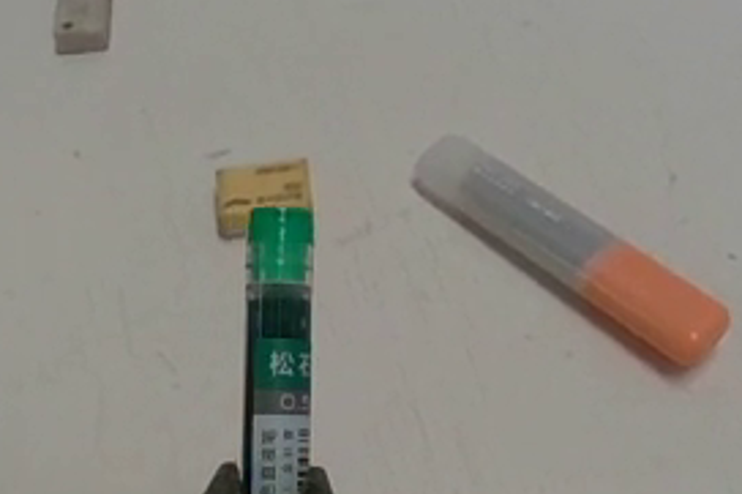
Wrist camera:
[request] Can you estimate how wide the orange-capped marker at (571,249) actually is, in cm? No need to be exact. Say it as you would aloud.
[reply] Two centimetres.
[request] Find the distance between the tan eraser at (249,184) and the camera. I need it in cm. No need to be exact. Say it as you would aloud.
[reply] Thirty-seven centimetres.
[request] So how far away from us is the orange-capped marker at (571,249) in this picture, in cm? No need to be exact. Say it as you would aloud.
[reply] Thirty-five centimetres.
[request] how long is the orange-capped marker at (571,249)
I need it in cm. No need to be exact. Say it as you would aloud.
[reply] Twelve centimetres.
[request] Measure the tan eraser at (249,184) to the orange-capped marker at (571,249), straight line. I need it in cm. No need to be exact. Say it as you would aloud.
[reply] Eleven centimetres.
